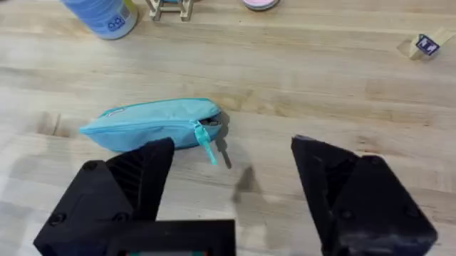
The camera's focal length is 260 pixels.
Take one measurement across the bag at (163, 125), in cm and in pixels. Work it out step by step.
Actual span ≈ 20.2 cm
Endpoints: (98, 117), (217, 132)
Span in the image = √((217 - 98)² + (132 - 117)²) = 120 px
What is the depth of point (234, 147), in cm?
45.6
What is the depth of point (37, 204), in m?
0.480
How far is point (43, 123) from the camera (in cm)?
52.8
